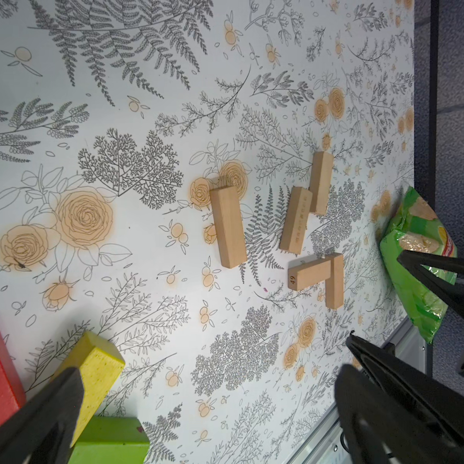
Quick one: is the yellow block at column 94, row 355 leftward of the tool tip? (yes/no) Yes
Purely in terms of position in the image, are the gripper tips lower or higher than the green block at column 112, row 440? Higher
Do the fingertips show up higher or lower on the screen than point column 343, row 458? Higher
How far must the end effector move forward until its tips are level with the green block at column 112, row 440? 1.8 inches
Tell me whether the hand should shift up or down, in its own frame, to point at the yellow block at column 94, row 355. Down
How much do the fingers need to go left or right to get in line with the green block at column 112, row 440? 2.7 inches left
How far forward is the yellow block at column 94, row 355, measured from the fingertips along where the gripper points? 2.4 inches
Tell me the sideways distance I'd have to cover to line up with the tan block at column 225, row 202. 0.8 inches right
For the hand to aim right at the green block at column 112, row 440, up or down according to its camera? Down
